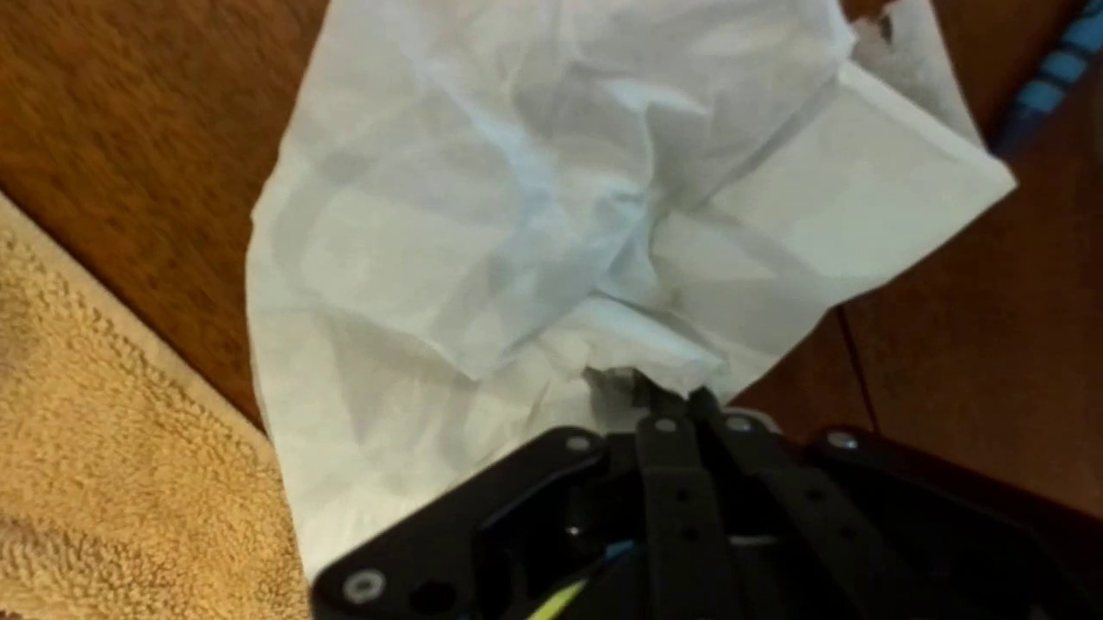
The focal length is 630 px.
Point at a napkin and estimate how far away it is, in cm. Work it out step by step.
Pixel: (534, 216)
Endpoints: (248, 319), (938, 31)
Span in the image = √((938 - 248)² + (319 - 31)²) = 748 px
Actual span ≈ 16.2 cm
Depth = focal length × actual span / span in the image = 630 × 16.2 / 748 = 13.6 cm
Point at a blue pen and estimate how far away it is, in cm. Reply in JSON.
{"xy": [1047, 82], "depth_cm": 13.9}
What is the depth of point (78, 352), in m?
0.149
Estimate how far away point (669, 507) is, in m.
0.094
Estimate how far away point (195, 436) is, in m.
0.162
